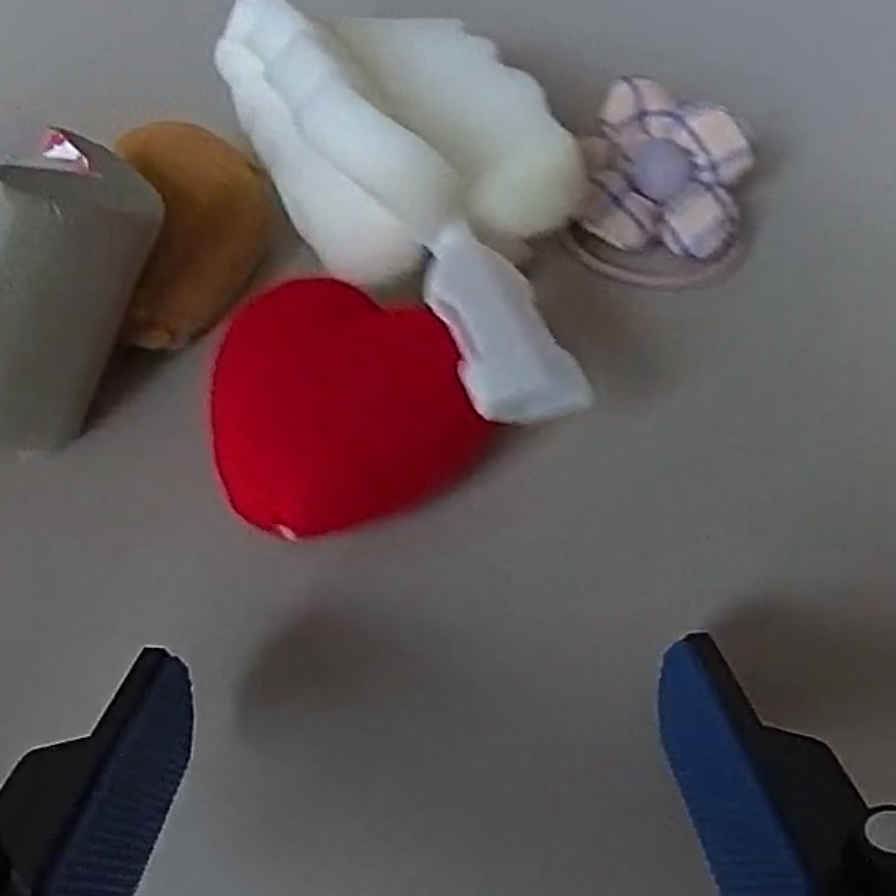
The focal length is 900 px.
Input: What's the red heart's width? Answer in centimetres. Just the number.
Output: 4
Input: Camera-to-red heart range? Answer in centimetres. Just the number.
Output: 13
